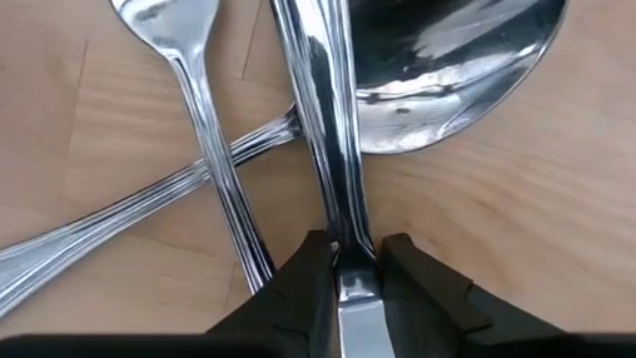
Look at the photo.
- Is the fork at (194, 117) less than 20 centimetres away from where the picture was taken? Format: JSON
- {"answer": true}
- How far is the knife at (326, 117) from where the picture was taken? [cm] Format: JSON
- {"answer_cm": 8.5}
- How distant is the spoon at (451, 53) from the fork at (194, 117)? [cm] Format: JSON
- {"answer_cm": 5.7}
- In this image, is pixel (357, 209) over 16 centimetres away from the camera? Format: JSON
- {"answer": false}
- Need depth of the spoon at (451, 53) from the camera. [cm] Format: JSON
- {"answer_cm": 8.7}
